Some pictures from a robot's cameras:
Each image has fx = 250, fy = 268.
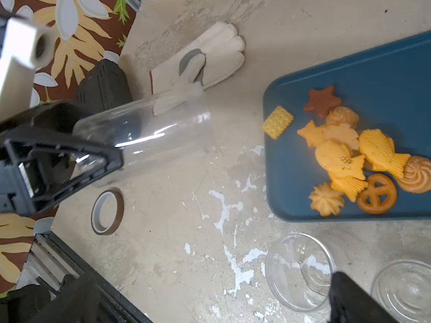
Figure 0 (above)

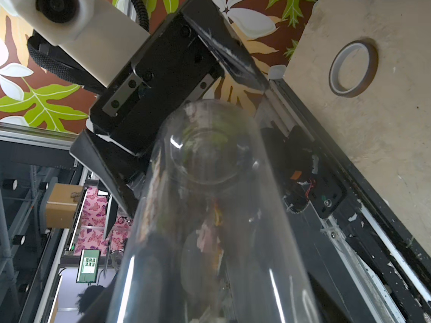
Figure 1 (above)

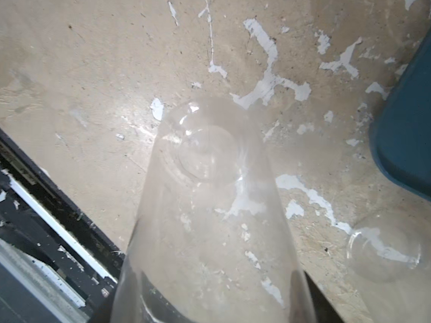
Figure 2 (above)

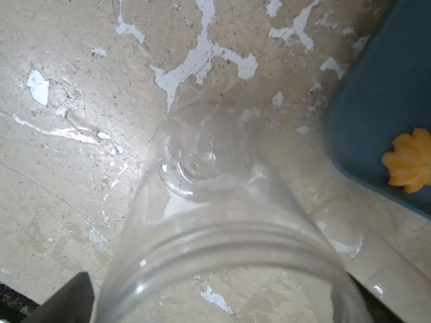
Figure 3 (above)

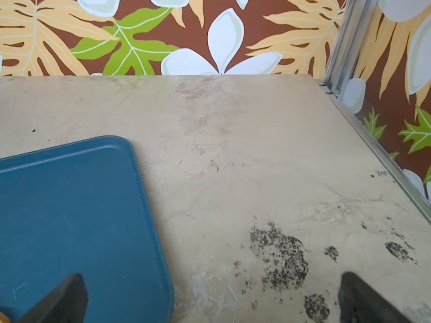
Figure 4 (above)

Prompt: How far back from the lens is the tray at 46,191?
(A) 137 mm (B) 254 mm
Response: (B)

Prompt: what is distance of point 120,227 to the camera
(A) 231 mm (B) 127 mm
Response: (A)

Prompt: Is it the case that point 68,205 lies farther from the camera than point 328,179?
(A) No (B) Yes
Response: (A)

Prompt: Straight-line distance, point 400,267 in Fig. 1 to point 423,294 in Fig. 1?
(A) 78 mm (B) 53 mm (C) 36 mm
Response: (C)

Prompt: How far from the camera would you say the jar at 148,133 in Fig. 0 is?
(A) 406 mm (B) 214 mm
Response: (B)

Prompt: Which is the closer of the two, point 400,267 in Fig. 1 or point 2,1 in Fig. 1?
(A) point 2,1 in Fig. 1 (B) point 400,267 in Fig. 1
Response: (B)

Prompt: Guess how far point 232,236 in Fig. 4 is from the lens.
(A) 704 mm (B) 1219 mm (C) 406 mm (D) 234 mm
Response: (D)

